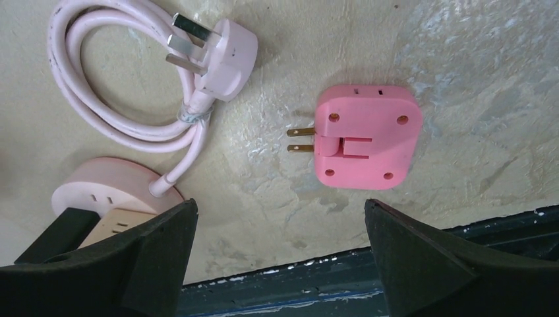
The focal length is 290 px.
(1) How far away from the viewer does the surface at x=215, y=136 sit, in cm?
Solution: 19 cm
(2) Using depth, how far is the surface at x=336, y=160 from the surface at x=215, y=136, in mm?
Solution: 82 mm
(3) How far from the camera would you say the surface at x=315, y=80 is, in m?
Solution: 0.16 m
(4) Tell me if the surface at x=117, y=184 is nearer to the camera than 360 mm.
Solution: yes
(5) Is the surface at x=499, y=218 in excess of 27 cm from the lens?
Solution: no
